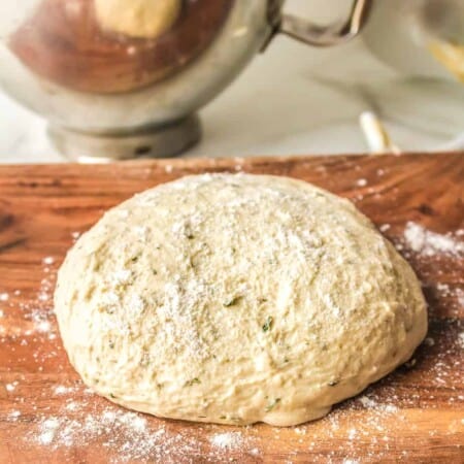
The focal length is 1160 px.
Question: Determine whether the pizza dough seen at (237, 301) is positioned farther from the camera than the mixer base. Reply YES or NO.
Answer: NO.

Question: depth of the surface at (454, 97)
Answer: The distance between the lens and the surface at (454, 97) is 40.5 inches.

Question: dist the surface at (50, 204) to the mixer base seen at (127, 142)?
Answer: The actual distance between the surface at (50, 204) and the mixer base seen at (127, 142) is close to 5.2 inches.

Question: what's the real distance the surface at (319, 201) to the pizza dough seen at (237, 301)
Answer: The direct distance between the surface at (319, 201) and the pizza dough seen at (237, 301) works out to 4.2 inches.

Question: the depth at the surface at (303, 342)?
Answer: Seen from the camera, the surface at (303, 342) lies at a depth of 24.3 inches.

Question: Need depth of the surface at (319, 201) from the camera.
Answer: The surface at (319, 201) sits 27.6 inches from the camera.

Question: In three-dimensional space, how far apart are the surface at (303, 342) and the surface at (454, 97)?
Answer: The Euclidean distance from the surface at (303, 342) to the surface at (454, 97) measures 18.8 inches.

